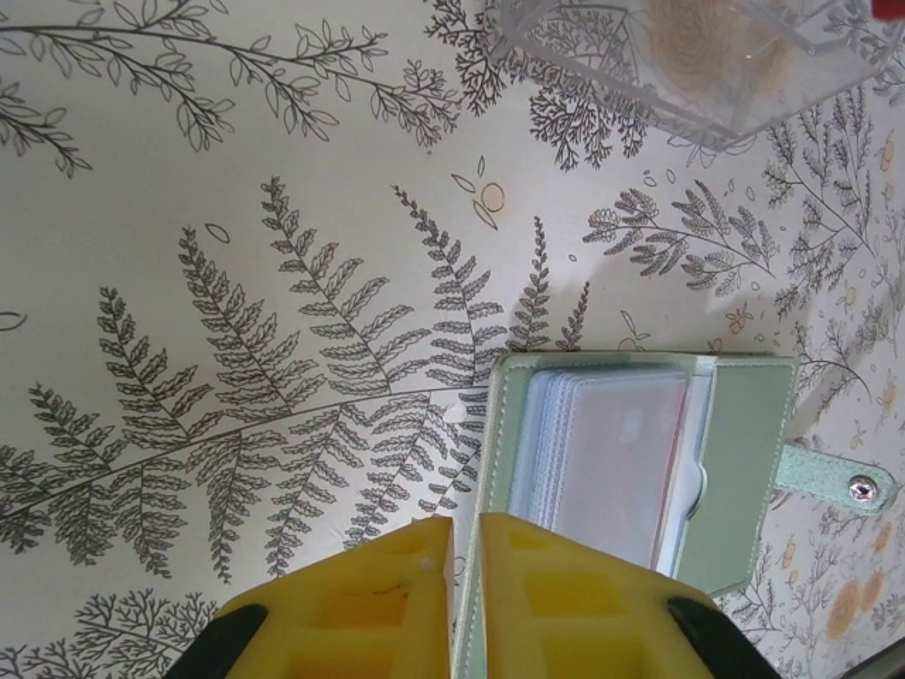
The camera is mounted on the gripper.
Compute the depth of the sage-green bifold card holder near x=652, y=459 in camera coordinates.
about 0.180 m

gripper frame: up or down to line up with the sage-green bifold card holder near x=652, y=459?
down

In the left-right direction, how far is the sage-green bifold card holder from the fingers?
0.062 m right

